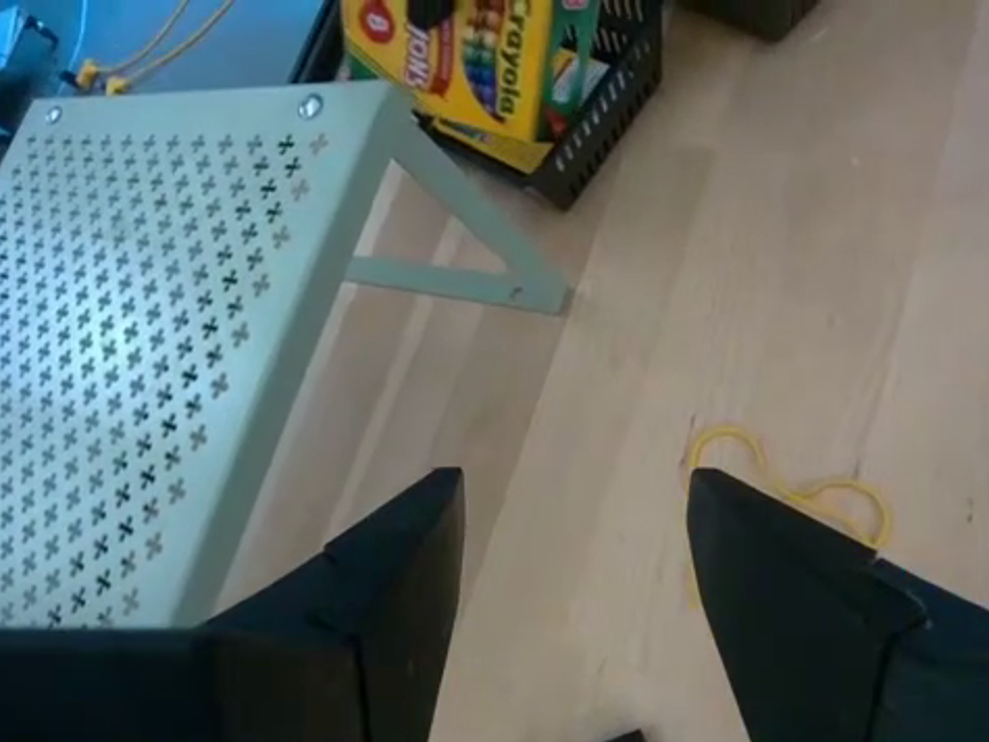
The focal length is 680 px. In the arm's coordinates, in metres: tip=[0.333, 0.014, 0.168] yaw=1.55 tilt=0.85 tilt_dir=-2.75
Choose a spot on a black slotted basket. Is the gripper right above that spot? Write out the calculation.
Black slotted basket: pixel (627, 40)
Going straight down, the gripper lands at: (734, 597)
Gap right in the image ≈ -0.010 m
Gap up in the image ≈ 0.260 m
Image right, in the arm's axes = (cos(yaw), sin(yaw)) = (cos(1.55), sin(1.55)) = (0.021, 1.000)
Image up, in the arm's axes = (-sin(yaw), cos(yaw)) = (-1.000, 0.021)
Move = gap right × image right + gap up × image up = -0.010 × (0.021, 1.000) + 0.260 × (-1.000, 0.021) = (-0.260, -0.005) m
Target = tip + move = (0.333, 0.014) + (-0.260, -0.005) = (0.073, 0.009) m
Length of the move = √((-0.260)² + (-0.005)²) = 0.260 m
Lined up (within 0.02 m)? 0.260 ≥ 0.02, so no
